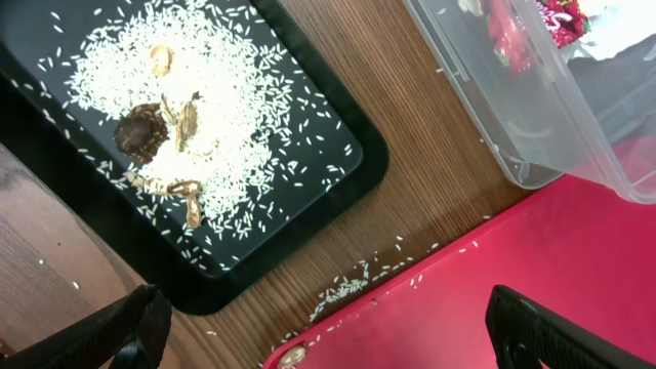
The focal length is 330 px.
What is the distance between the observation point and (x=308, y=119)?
25.2 centimetres

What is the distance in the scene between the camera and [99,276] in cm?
26.6

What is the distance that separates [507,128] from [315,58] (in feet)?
0.520

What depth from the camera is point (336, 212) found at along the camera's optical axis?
0.870ft

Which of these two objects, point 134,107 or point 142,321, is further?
point 134,107

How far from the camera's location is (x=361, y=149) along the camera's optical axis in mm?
260

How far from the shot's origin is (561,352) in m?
0.065

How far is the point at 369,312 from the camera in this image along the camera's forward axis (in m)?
0.290

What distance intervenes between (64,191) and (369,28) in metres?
0.237

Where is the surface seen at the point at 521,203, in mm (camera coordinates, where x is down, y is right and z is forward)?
(16, 165, 283)

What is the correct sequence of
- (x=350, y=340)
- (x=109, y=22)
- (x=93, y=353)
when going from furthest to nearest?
(x=350, y=340) > (x=109, y=22) > (x=93, y=353)

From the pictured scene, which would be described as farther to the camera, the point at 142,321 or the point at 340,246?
the point at 340,246

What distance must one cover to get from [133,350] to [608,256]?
37.7 centimetres

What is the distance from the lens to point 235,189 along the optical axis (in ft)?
0.845

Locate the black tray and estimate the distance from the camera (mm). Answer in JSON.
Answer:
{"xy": [353, 190], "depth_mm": 263}

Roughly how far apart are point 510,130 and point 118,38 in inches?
11.69

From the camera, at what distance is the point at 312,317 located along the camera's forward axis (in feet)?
0.950

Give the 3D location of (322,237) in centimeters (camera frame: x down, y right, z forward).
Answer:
(4.3, -0.5, 27.6)
